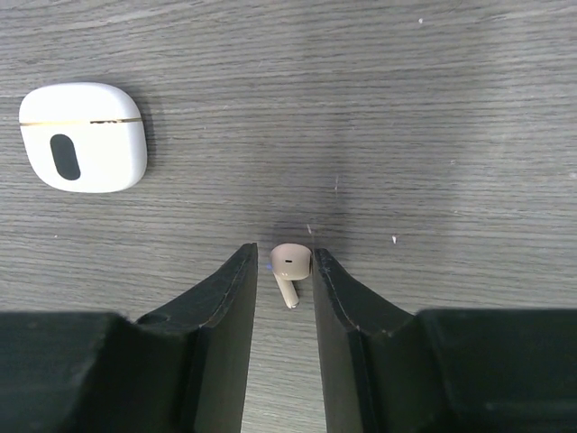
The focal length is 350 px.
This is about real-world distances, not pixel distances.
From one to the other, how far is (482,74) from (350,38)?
4.6cm

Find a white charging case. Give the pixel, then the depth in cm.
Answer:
(84, 135), 13.5 cm

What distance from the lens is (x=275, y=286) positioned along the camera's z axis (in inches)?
6.33

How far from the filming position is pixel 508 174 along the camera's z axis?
123 millimetres

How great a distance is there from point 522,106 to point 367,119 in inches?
2.00

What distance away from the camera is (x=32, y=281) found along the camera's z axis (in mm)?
201

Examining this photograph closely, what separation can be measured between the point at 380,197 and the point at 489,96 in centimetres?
5.0

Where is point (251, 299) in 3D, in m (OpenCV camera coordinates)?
(-0.014, 0.029, 0.123)

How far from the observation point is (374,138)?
0.131m

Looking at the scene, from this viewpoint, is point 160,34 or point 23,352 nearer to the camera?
point 23,352

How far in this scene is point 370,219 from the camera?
0.141 meters

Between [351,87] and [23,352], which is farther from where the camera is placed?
[351,87]

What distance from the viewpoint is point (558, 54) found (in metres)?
0.110

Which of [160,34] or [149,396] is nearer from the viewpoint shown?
[149,396]

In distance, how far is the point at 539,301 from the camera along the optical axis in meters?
0.133

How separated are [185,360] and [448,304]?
12.3 centimetres

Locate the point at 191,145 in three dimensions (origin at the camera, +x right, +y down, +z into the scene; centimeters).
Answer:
(-4.2, -3.0, 15.0)

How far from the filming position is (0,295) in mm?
211
